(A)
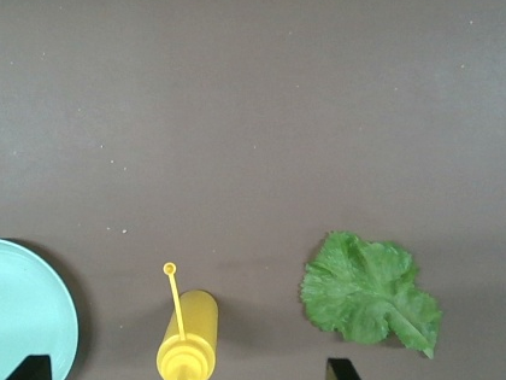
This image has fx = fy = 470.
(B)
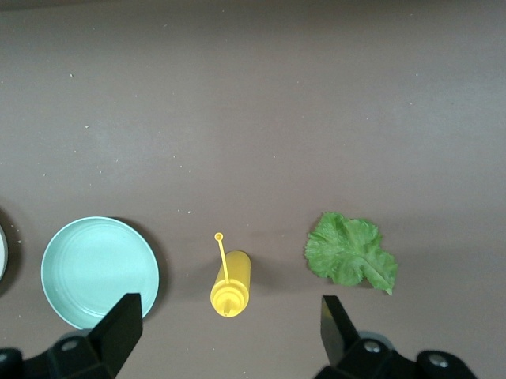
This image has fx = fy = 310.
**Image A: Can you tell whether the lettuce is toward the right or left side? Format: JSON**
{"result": "right"}

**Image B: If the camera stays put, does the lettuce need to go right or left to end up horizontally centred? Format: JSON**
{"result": "left"}

